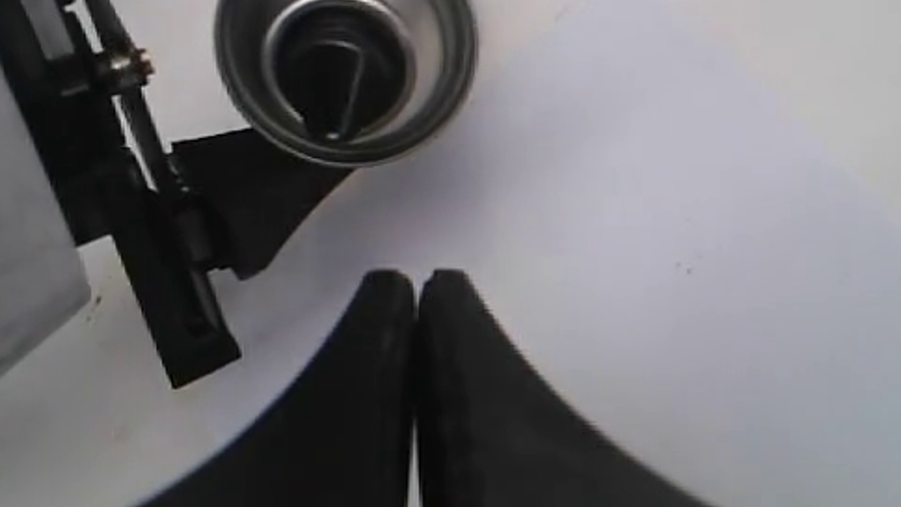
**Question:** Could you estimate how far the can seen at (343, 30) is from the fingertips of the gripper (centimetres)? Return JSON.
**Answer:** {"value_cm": 8.6}

